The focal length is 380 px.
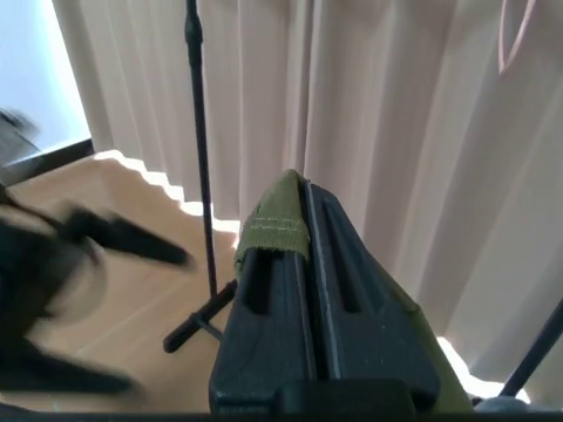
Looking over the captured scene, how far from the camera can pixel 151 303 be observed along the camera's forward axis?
1.157 m

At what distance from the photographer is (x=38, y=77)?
1.656 meters

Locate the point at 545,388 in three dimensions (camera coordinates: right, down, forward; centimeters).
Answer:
(64.5, 43.4, 94.0)

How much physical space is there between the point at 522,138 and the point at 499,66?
0.471 feet

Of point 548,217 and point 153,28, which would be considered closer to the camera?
point 548,217

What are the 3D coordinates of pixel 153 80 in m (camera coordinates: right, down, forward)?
(-0.421, -0.428, 1.237)

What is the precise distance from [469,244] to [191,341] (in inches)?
30.24

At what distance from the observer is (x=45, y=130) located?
177.3cm

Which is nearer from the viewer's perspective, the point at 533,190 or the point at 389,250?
the point at 533,190

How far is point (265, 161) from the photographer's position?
1.132 m

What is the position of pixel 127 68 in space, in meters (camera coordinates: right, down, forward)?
(-0.525, -0.485, 1.280)

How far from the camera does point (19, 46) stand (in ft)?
5.111

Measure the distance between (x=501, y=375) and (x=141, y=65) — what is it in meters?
1.400

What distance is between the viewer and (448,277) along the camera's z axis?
982 millimetres

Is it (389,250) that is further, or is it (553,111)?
(389,250)

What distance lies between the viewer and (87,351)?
1.061m

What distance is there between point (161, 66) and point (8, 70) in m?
0.892

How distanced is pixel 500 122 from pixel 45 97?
1.827 metres

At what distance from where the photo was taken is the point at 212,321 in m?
1.117

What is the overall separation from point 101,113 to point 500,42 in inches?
55.17

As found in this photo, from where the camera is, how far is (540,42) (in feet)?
2.087
